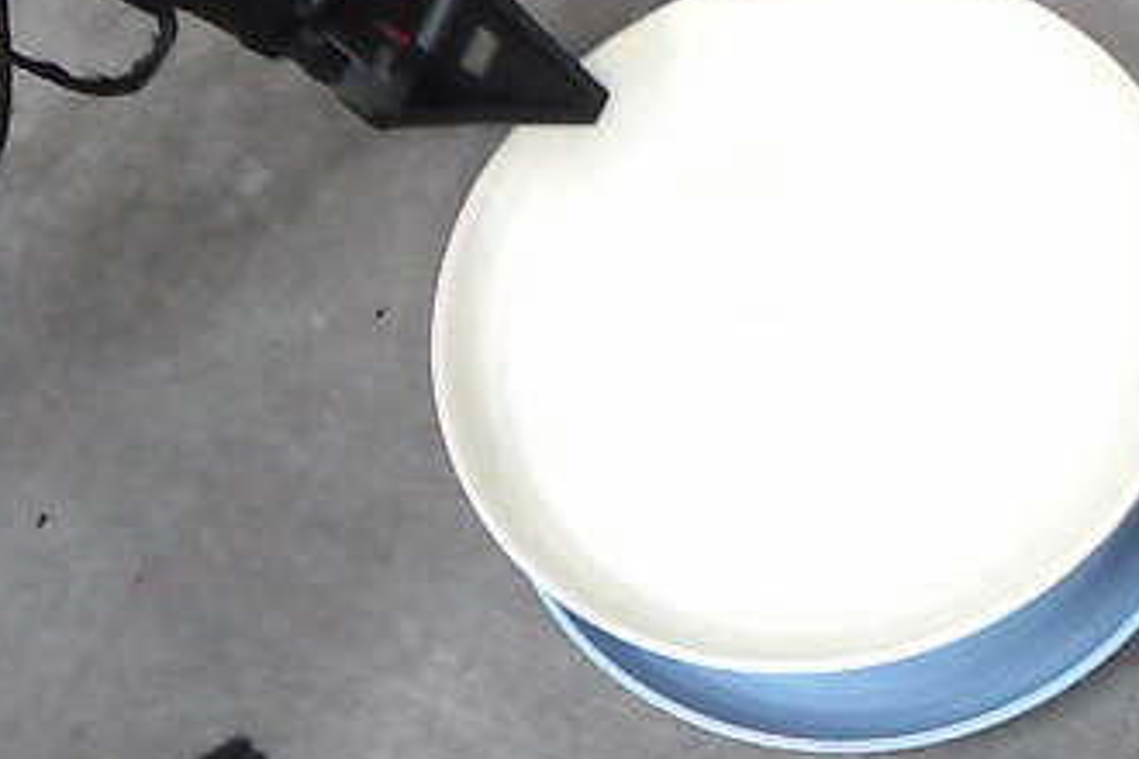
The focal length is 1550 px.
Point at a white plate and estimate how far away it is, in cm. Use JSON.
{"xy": [823, 301], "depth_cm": 42.2}
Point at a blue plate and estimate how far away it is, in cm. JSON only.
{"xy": [1092, 591], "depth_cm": 39.4}
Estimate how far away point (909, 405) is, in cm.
40.6
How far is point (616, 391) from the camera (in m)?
0.421
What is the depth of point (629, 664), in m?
0.410
